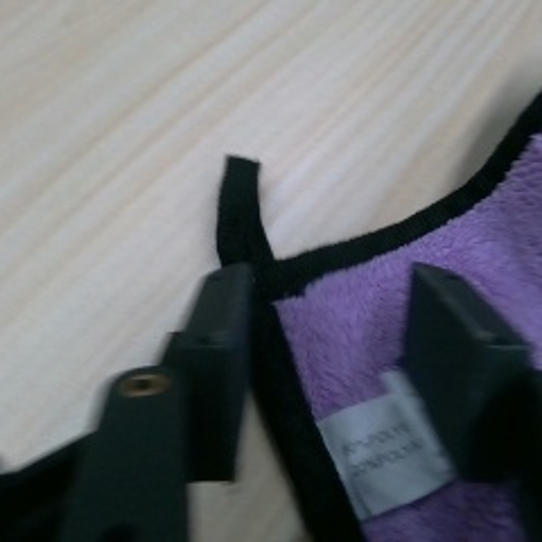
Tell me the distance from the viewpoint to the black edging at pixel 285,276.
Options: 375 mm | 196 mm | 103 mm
103 mm
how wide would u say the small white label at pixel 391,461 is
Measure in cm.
1.7 cm
